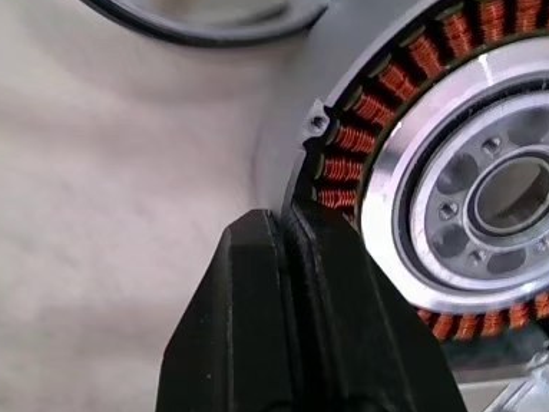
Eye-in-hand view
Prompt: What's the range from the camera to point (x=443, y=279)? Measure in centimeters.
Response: approx. 12 centimeters

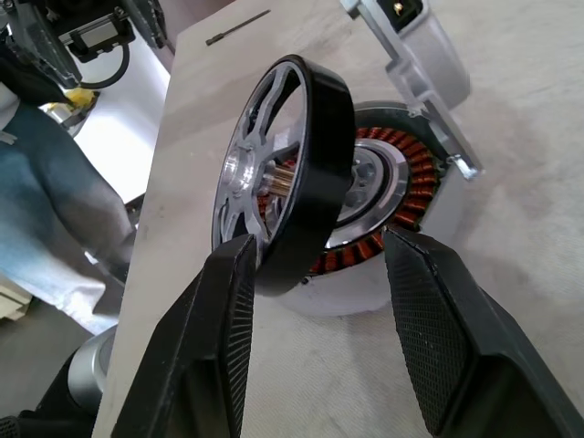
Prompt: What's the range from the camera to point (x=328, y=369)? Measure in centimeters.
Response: approx. 13 centimeters

